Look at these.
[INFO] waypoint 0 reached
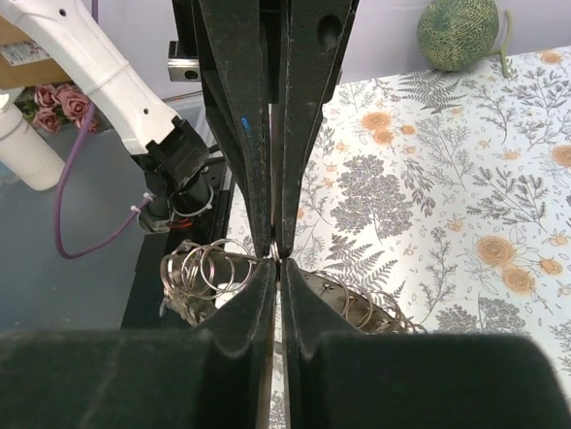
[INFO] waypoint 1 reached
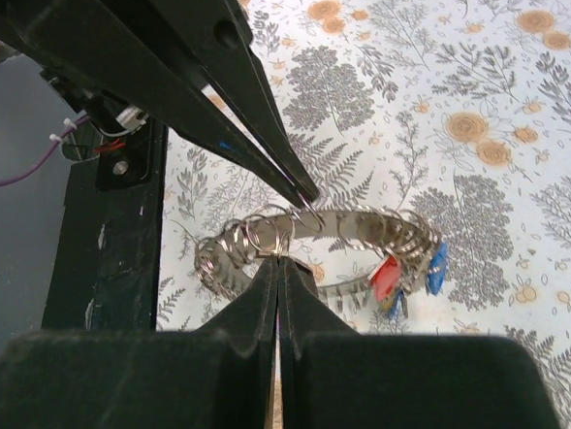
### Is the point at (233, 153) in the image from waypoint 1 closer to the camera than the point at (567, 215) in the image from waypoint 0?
Yes

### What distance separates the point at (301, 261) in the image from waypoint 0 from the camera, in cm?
48.5 cm

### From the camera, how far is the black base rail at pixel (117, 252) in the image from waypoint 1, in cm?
40.6 cm

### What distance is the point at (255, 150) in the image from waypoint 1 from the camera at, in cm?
15.1 cm

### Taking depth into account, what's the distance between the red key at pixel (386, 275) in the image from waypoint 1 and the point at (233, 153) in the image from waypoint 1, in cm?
11.1 cm

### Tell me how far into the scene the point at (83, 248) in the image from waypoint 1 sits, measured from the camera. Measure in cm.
41.8 cm

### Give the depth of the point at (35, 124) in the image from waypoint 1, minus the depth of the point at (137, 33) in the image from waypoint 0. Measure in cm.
-15.1 cm

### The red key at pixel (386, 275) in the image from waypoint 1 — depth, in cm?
20.7 cm

